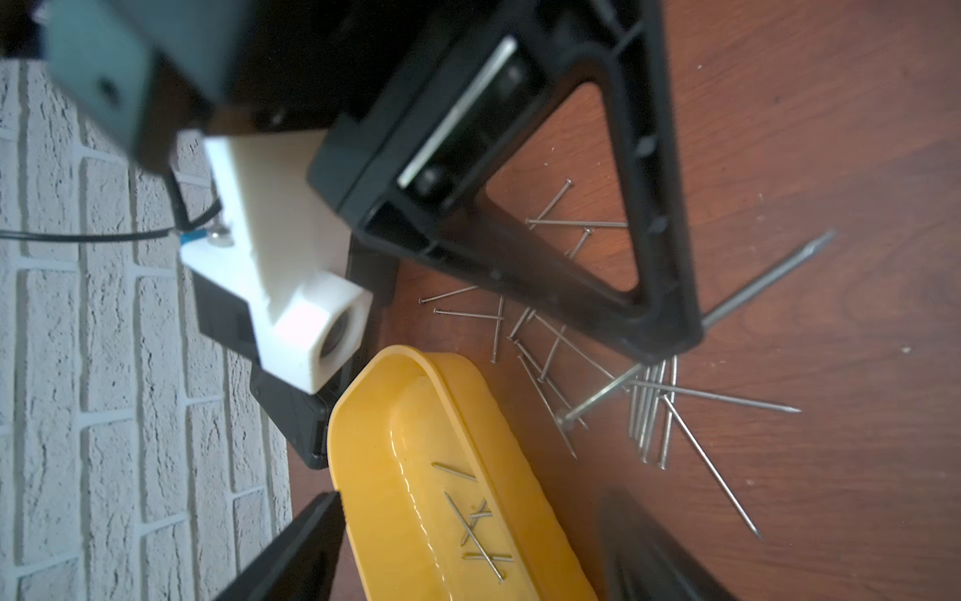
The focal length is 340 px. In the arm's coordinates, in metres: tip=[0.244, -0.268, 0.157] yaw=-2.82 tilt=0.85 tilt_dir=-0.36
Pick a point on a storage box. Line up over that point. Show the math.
Storage box: pixel (358, 442)
Where the gripper would land: (631, 401)
Offset right in the picture ≈ -0.223 m
Offset up in the picture ≈ -0.058 m
Picture right, in the arm's axes = (cos(yaw), sin(yaw)) = (cos(-2.82), sin(-2.82)) = (-0.949, -0.316)
Picture up, in the arm's axes = (-sin(yaw), cos(yaw)) = (0.316, -0.949)
Move = offset right · picture right + offset up · picture up = -0.223 · (-0.949, -0.316) + (-0.058) · (0.316, -0.949) = (0.193, 0.126) m
New position = tip + move = (0.244, -0.268) + (0.193, 0.126) = (0.437, -0.142) m
Length of the move = √(0.193² + 0.126²) = 0.230 m
Lined up to begin with (within 0.02 m)? 0.230 ≥ 0.02, so no
